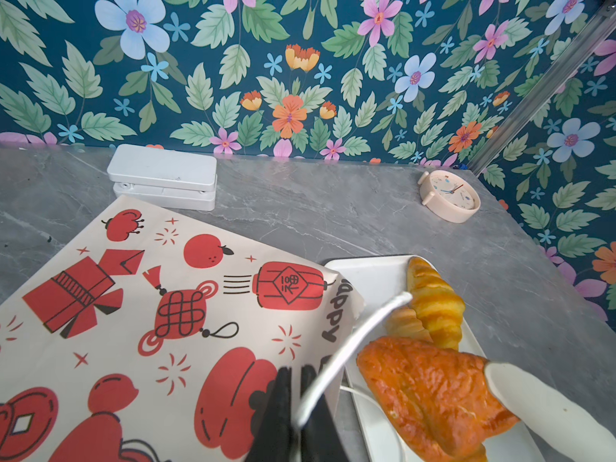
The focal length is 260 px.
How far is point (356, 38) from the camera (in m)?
0.452
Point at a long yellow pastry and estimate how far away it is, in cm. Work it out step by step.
Pixel: (437, 305)
Opposite edges: (416, 315), (454, 291)
Apparent size = √((454 - 416)² + (315 - 291)²) = 45 px
Real size ≈ 6.3 cm
Distance from the camera = focal length · real size / apparent size = 260 · 6.3 / 45 = 36.4 cm
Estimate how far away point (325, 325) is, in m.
0.150
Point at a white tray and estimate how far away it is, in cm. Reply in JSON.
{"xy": [375, 275], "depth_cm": 42.2}
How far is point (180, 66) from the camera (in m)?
0.414
